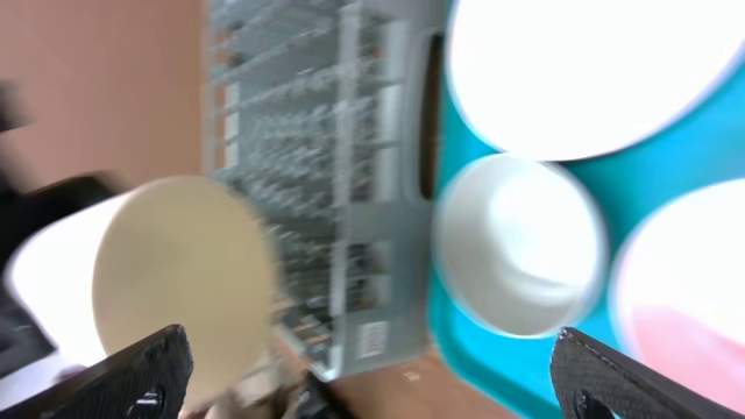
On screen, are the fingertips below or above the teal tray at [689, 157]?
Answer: Below.
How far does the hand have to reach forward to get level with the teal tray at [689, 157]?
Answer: Approx. 12.6 cm.
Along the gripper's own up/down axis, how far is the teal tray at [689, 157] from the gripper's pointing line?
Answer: 1.1 cm up.
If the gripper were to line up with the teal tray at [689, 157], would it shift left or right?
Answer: Right.
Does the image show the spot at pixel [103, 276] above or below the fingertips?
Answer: Above.
